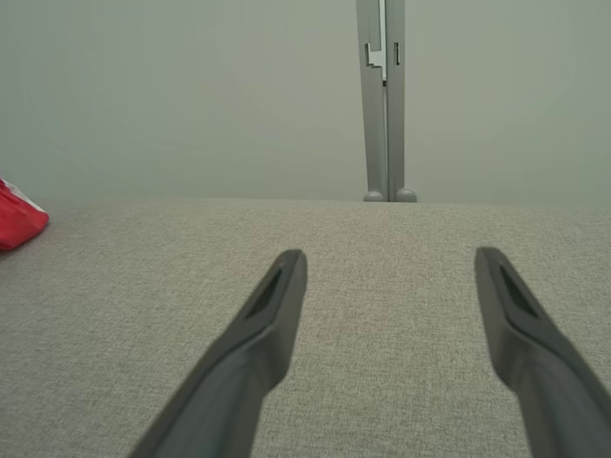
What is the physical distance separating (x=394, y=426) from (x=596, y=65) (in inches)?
25.62

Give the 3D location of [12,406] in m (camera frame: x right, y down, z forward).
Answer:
(-0.170, 0.104, 0.276)

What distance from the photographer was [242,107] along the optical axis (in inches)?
31.00

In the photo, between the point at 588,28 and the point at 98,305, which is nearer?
the point at 98,305

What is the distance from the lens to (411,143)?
74.0cm

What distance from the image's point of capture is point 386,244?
1.241 feet

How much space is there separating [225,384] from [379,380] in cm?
19.5

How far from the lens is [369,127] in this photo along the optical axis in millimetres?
739

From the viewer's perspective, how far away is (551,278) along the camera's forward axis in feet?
1.00

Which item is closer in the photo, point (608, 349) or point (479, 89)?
point (608, 349)

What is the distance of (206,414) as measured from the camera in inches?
2.64

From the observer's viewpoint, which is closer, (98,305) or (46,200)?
(98,305)

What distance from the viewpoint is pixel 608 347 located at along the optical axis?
0.24 m

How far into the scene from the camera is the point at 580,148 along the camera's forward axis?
0.65 metres

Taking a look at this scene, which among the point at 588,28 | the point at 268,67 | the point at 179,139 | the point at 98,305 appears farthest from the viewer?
the point at 179,139

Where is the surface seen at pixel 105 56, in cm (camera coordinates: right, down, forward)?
(-35.2, -30.8, 81.9)

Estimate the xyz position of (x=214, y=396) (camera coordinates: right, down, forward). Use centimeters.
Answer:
(-1.4, 2.6, 7.0)

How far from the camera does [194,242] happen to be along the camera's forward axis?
420 mm

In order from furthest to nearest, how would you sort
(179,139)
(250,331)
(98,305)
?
(179,139)
(98,305)
(250,331)

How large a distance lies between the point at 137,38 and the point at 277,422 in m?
0.75

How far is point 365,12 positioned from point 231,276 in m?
0.50

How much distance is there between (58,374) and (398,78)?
24.04 inches

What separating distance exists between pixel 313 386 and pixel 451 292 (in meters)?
0.12
